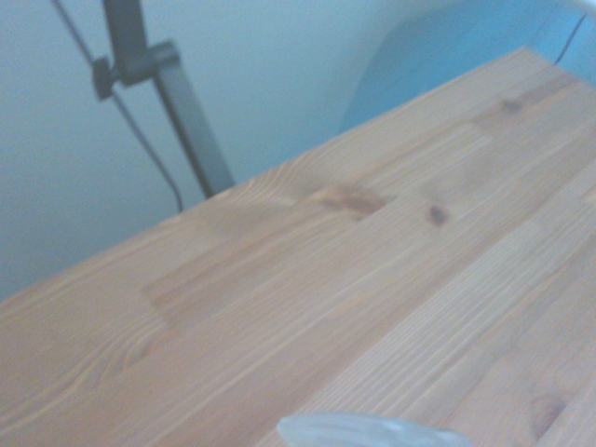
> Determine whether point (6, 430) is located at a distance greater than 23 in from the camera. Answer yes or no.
No.
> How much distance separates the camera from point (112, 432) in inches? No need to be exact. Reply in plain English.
12 in, roughly.
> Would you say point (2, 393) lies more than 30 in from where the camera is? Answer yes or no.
No.
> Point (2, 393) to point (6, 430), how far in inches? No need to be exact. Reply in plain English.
They're about 1 in apart.
